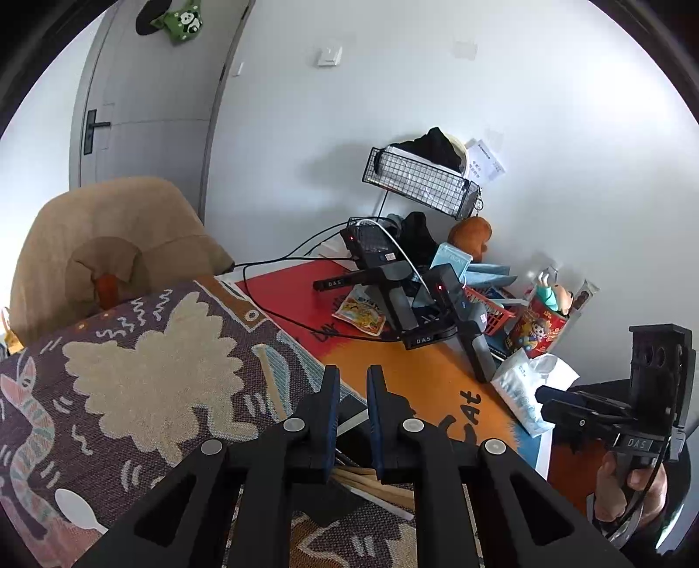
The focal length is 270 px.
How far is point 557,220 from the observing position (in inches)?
19.17

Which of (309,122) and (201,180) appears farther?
(201,180)

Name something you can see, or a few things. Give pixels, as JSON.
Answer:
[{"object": "white spoon", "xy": [76, 509]}, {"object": "tan chair", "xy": [109, 244]}]

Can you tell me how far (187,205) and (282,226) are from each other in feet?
2.028

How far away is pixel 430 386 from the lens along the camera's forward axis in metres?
0.397

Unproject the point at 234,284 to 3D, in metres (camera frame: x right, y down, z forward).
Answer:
(-0.214, -0.035, 0.460)

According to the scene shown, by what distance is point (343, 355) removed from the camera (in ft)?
1.319

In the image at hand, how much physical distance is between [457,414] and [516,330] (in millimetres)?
283

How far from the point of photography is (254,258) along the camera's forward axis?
125.6 cm

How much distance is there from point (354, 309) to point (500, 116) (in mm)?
611

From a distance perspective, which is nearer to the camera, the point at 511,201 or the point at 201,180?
the point at 511,201

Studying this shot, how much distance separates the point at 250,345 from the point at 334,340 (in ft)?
0.435

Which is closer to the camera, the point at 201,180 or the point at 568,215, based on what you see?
the point at 568,215

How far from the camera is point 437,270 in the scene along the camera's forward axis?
0.402 metres

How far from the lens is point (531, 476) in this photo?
0.050 metres

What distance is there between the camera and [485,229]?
574 mm

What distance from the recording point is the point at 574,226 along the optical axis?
46.2 centimetres

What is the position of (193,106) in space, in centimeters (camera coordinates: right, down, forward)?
(-88.3, -110.1, 99.9)
